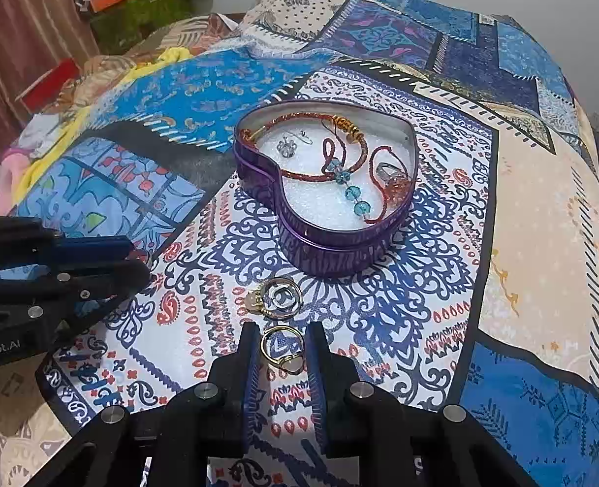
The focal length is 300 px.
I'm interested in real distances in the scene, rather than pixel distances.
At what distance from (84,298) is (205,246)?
0.067 metres

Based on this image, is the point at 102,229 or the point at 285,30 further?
the point at 285,30

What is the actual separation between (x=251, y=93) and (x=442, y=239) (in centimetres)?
21.0

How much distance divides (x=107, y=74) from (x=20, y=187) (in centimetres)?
61.7

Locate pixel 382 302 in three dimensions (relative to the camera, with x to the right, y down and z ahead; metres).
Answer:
(0.037, 0.026, 0.130)

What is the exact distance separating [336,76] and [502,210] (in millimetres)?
174

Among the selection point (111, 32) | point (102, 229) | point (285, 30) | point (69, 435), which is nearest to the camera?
point (69, 435)

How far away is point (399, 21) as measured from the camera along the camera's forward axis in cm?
45.3

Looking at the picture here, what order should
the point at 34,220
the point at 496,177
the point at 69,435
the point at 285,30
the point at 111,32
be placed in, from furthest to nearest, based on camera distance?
1. the point at 111,32
2. the point at 285,30
3. the point at 496,177
4. the point at 34,220
5. the point at 69,435

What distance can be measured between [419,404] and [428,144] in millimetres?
174

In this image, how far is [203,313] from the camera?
130 mm

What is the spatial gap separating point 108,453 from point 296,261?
110 millimetres

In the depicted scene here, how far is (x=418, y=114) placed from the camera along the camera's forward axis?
22.0 cm

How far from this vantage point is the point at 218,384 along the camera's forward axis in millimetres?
80

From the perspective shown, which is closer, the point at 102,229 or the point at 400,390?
the point at 400,390

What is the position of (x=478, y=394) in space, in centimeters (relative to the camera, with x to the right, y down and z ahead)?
(7.8, 6.2, 10.1)

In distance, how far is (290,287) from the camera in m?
0.137

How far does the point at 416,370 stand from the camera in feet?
0.361

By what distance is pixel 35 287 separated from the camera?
9.1cm

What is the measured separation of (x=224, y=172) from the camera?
0.194 metres

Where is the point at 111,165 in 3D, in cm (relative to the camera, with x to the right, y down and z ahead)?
(-13.3, -5.8, 18.4)

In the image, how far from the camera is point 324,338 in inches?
4.19

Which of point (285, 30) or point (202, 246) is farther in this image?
point (285, 30)
